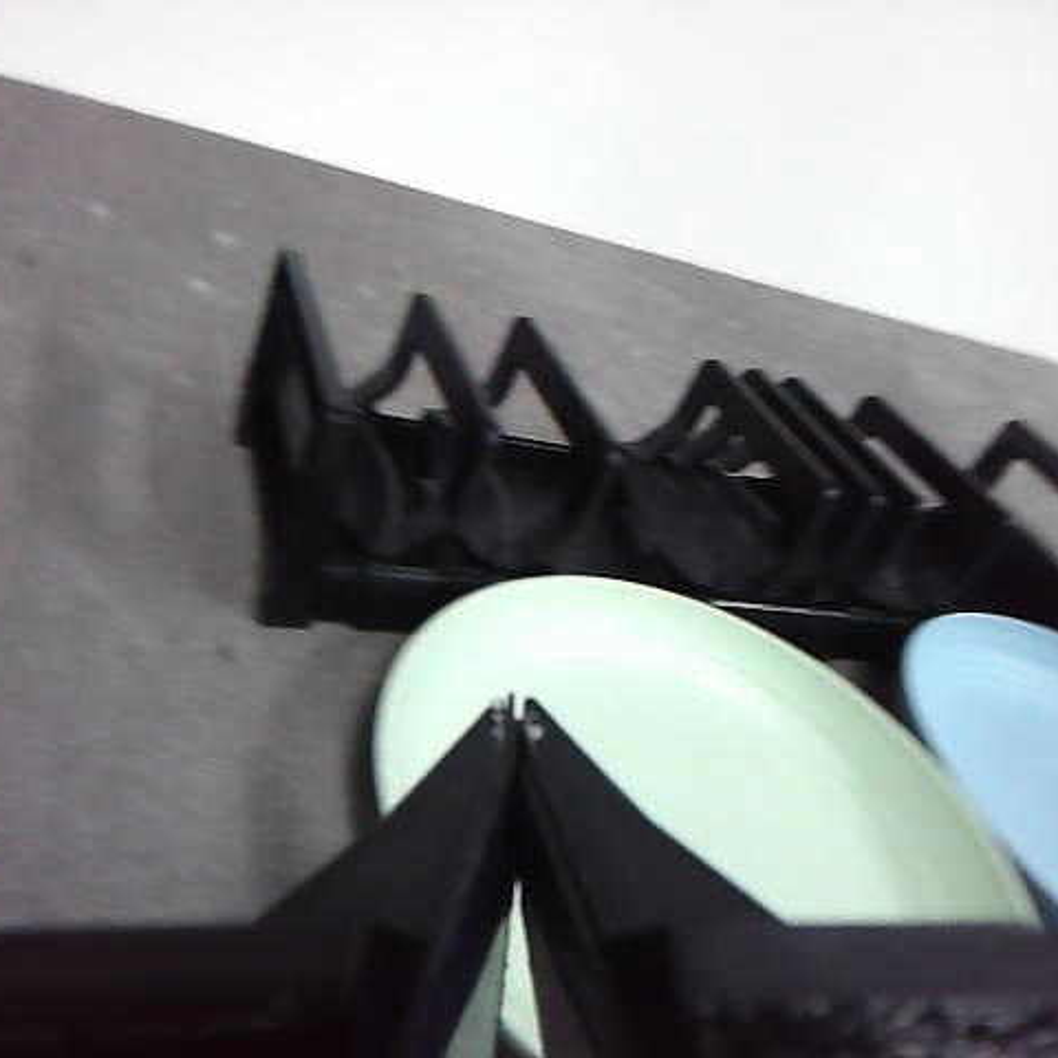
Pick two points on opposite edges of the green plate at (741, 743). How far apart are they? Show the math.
True size ≈ 19.8 cm
Opposite edges: (392, 665), (981, 826)
Size in the image = √((981 − 392)² + (826 − 665)²) = 611 px
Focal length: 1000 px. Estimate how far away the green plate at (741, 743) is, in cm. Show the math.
Depth = focal length × true size ÷ size in the image = 1000 × 19.8 ÷ 611 = 32.4 cm
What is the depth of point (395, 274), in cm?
60.4
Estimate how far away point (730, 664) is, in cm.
36.4
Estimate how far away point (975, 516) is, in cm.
43.0
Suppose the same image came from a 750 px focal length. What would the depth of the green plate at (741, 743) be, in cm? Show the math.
Depth = focal length × true size ÷ size in the image = 750 × 19.8 ÷ 611 = 24.3 cm
